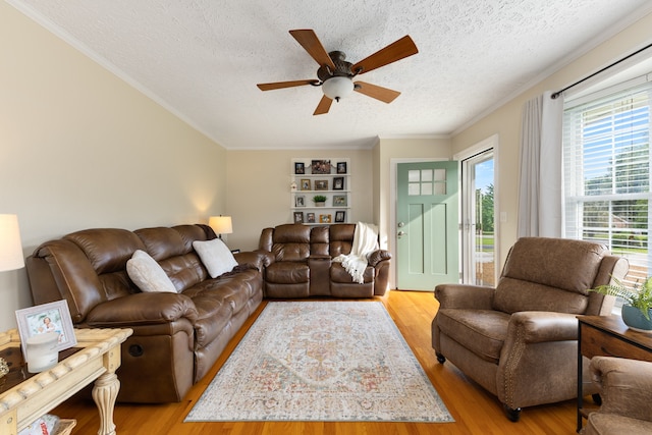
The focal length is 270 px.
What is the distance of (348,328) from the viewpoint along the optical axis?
9.18 feet

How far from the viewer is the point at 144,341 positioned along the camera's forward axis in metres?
1.57

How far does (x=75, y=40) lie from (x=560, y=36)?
11.5 ft

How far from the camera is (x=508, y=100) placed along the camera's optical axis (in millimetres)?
2928

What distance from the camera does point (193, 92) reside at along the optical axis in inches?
110

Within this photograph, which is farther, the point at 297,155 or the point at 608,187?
the point at 297,155

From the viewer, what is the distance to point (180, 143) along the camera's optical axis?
347cm

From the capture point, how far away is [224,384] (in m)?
1.88

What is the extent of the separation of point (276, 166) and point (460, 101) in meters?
3.21

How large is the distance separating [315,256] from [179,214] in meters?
2.00

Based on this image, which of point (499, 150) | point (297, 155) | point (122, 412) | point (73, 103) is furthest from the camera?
point (297, 155)

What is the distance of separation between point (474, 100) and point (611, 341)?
2.64 metres

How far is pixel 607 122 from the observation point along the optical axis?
203 centimetres

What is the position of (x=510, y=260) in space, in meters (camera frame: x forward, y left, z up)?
(2.17, -1.49, -0.35)

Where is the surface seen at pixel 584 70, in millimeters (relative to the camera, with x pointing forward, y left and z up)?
(2080, -1993, 1132)

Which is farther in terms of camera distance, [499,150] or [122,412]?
[499,150]

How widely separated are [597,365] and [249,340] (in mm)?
2392

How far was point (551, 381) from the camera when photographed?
5.05ft

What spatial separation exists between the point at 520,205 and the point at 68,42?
3922mm

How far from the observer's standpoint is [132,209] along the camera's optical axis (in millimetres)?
2619

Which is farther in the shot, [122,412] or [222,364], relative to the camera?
[222,364]

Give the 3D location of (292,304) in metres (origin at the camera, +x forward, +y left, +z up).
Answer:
(3.64, 0.45, -1.17)

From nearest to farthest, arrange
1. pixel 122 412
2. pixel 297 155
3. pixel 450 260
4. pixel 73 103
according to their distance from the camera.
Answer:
pixel 122 412 → pixel 73 103 → pixel 450 260 → pixel 297 155
